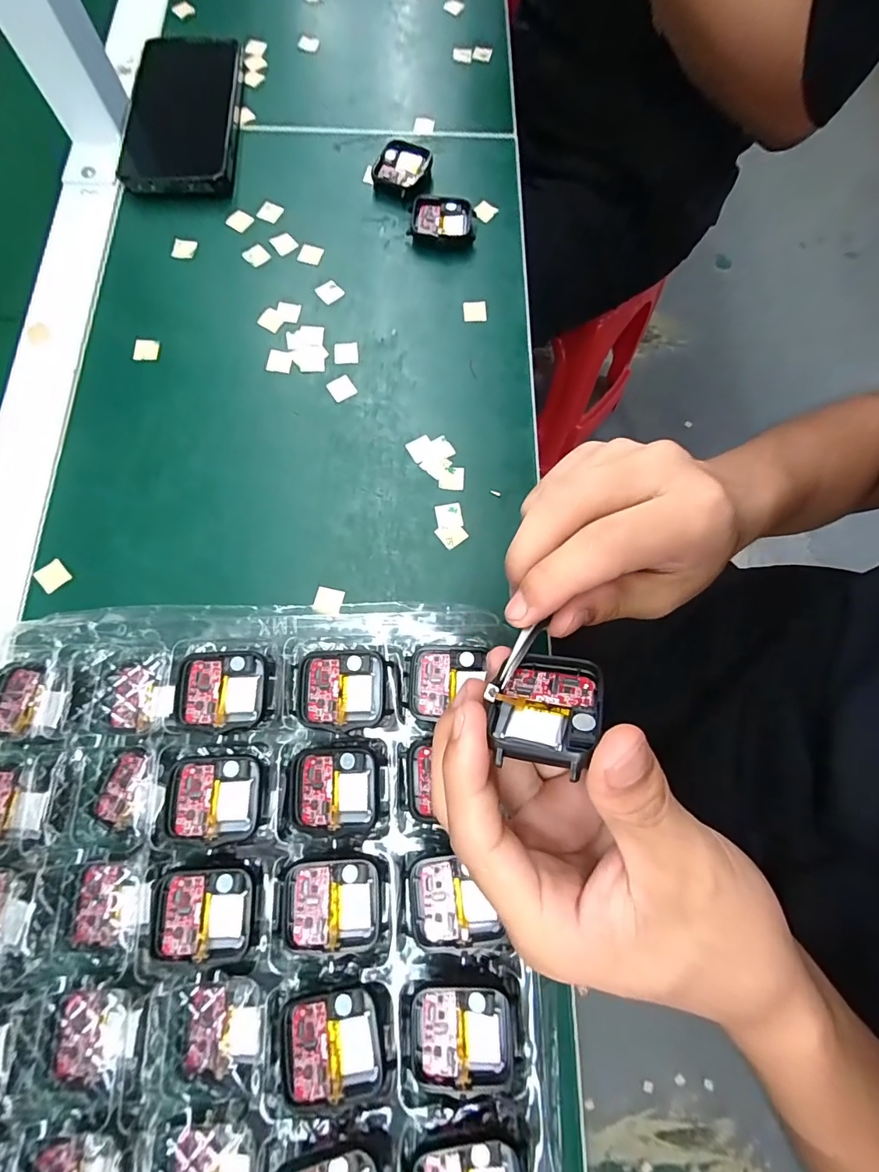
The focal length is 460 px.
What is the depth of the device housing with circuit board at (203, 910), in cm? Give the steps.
Endpoints: (155, 917), (251, 917)
Real size ≈ 4.3 cm
Size in the image = 251 − 155 = 96 px
Depth = focal length × real size ÷ size in the image = 460 × 4.3 ÷ 96 = 20.6 cm
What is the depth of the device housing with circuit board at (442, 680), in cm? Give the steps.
Endpoints: (408, 676), (485, 676)
Real size ≈ 3.8 cm
Size in the image = 485 − 408 = 77 px
Depth = focal length × real size ÷ size in the image = 460 × 3.8 ÷ 77 = 22.7 cm
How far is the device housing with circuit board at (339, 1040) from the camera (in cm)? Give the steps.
Endpoints: (332, 992), (332, 1104)
Real size ≈ 4.7 cm
Size in the image = 1104 − 992 = 112 px
Depth = focal length × real size ÷ size in the image = 460 × 4.7 ÷ 112 = 19.3 cm
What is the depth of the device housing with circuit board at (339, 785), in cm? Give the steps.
Endpoints: (334, 749), (334, 831)
Real size ≈ 3.9 cm
Size in the image = 831 − 749 = 82 px
Depth = focal length × real size ÷ size in the image = 460 × 3.9 ÷ 82 = 21.9 cm
